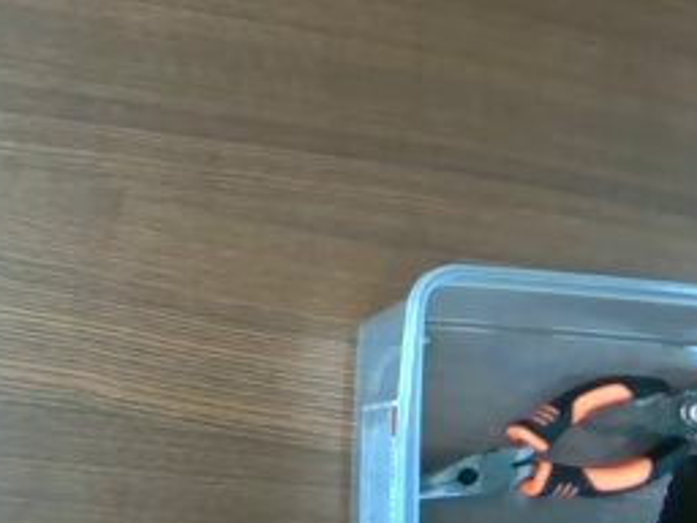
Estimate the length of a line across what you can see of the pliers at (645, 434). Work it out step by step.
Physical size ≈ 5.1 cm
Edges: (645, 377), (646, 484)
Size in the image = sqrt((646 - 645)^2 + (484 - 377)^2) = 107 px
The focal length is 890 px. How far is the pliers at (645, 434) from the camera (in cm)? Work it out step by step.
Distance from the camera = focal length * physical size / size in the image = 890 * 5.1 / 107 = 42.4 cm
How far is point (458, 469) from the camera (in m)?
0.41
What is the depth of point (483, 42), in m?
0.49
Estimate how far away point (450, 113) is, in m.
0.47
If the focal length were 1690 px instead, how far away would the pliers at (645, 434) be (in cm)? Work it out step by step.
Distance from the camera = focal length * physical size / size in the image = 1690 * 5.1 / 107 = 80.6 cm
